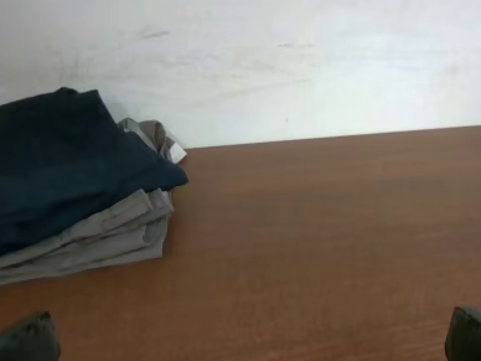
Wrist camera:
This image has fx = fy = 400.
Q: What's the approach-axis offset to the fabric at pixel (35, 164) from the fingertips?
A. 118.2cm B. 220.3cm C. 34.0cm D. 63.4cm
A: C
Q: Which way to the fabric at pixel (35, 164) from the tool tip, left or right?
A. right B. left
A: B
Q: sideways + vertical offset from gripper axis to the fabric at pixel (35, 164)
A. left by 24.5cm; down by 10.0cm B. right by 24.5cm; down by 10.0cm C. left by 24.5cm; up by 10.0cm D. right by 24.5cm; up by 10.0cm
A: A
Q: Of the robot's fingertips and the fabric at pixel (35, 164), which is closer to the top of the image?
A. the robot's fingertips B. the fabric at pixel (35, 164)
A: B
